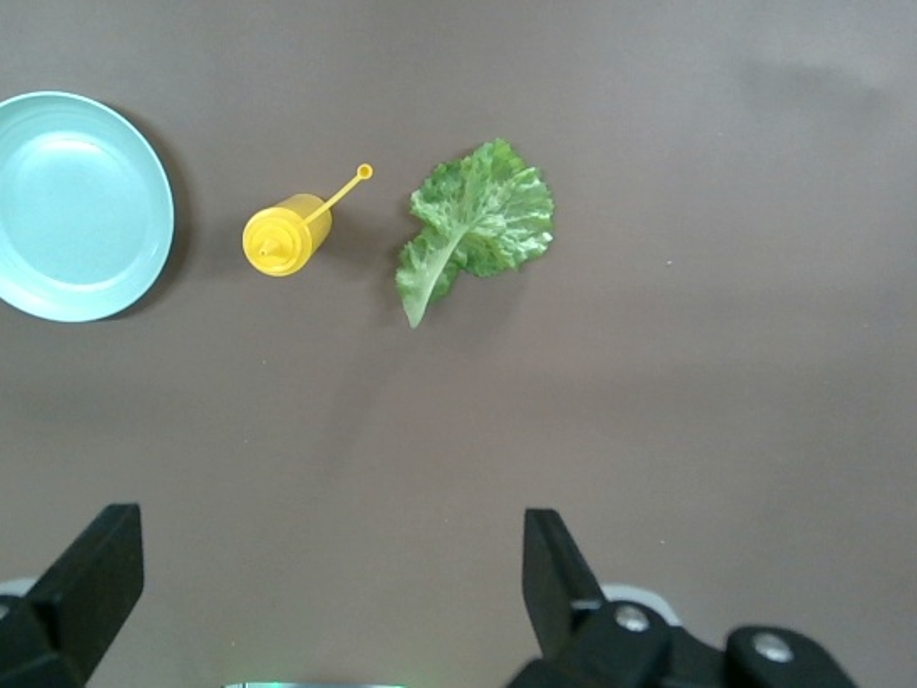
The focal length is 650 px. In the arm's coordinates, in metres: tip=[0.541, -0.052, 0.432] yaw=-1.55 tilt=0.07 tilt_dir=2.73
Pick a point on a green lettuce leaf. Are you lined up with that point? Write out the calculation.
Green lettuce leaf: at (484, 206)
Spot straight below the gripper: (379, 265)
Error right in the picture ≈ 0.091 m
Error up in the picture ≈ 0.053 m
Picture right, in the arm's axes = (cos(yaw), sin(yaw)) = (cos(-1.55), sin(-1.55)) = (0.021, -1.000)
Picture up, in the arm's axes = (-sin(yaw), cos(yaw)) = (1.000, 0.021)
Move = error right * picture right + error up * picture up = 0.091 * (0.021, -1.000) + 0.053 * (1.000, 0.021) = (0.055, -0.090) m
Target = tip + move = (0.541, -0.052) + (0.055, -0.090) = (0.596, -0.142) m
Distance to move = sqrt(0.055^2 + (-0.090)^2) = 0.105 m
Lined up (within 0.02 m)? 0.105 >= 0.02, so no
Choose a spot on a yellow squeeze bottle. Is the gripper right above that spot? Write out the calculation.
Yellow squeeze bottle: at (285, 233)
Spot straight below the gripper: (379, 265)
Error right in the picture ≈ -0.058 m
Error up in the picture ≈ 0.045 m
Picture right, in the arm's axes = (cos(yaw), sin(yaw)) = (cos(-1.55), sin(-1.55)) = (0.021, -1.000)
Picture up, in the arm's axes = (-sin(yaw), cos(yaw)) = (1.000, 0.021)
Move = error right * picture right + error up * picture up = -0.058 * (0.021, -1.000) + 0.045 * (1.000, 0.021) = (0.044, 0.059) m
Target = tip + move = (0.541, -0.052) + (0.044, 0.059) = (0.585, 0.007) m
Distance to move = sqrt(0.044^2 + 0.059^2) = 0.074 m
Lined up (within 0.02 m)? 0.074 >= 0.02, so no
